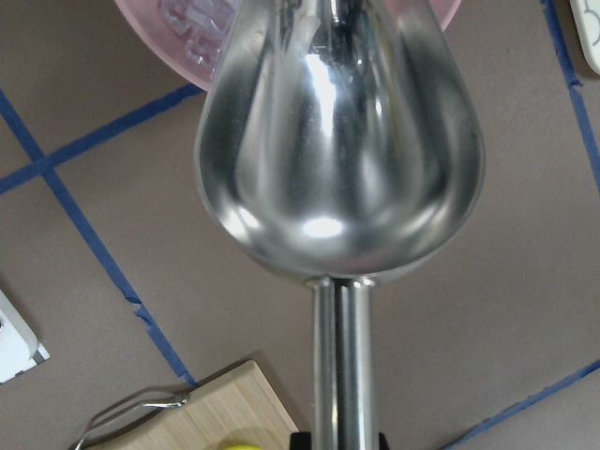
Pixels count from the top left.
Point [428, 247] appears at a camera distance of 12.4 cm.
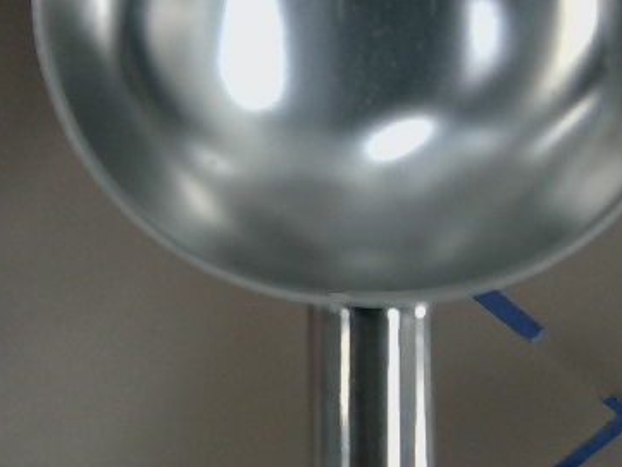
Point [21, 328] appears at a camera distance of 35.0 cm.
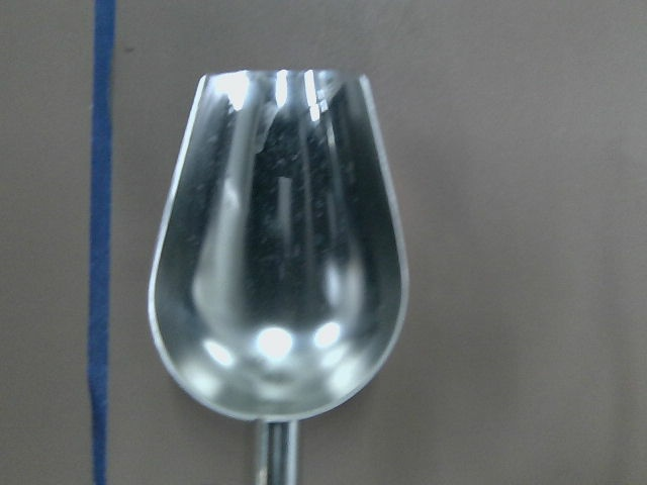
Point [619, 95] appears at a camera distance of 22.5 cm.
